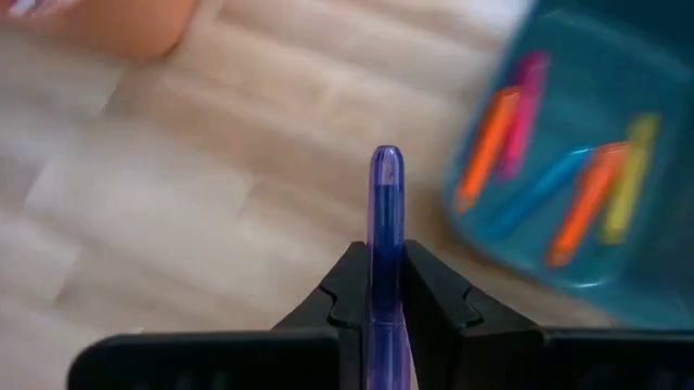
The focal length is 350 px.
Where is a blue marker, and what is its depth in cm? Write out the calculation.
Location: (560, 173)
Edges: (490, 232), (589, 147)
Size in the image = sqrt((589 - 490)**2 + (232 - 147)**2) = 130 px
Real size ~ 8.8 cm
Distance from the camera = focal length * real size / size in the image = 350 * 8.8 / 130 = 23.7 cm
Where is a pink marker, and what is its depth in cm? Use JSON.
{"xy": [534, 65], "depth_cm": 23.9}
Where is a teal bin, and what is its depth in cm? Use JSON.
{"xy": [618, 42], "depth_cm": 24.0}
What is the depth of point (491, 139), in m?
0.229
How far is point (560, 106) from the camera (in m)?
0.236
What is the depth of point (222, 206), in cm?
23.2
